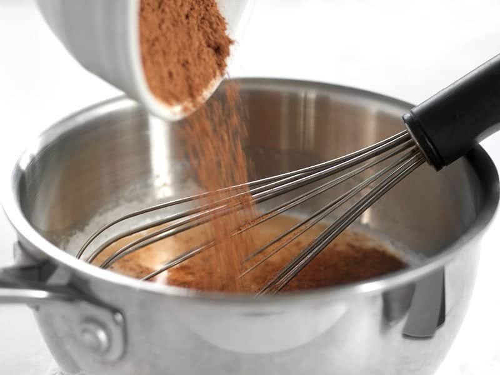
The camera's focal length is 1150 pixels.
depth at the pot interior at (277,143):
18.4 inches
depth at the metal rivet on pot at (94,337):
13.3 inches
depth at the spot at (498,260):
17.8 inches
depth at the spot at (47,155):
16.2 inches
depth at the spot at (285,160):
18.3 inches
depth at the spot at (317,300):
12.6 inches
